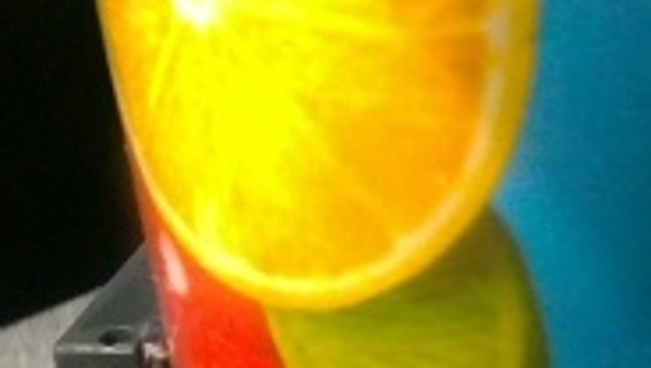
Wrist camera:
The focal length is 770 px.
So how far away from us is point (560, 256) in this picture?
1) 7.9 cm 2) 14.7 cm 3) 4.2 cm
3

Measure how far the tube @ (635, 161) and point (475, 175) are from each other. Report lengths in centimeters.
0.8 cm

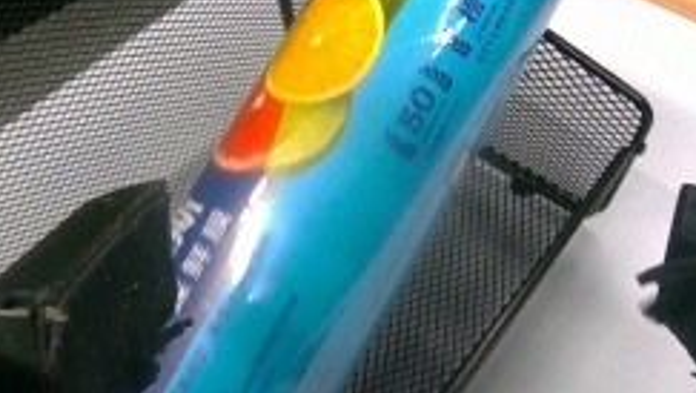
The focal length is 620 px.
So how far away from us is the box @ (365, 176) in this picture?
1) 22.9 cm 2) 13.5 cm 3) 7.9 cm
2

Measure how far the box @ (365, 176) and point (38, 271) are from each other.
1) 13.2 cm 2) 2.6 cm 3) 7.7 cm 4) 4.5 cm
3

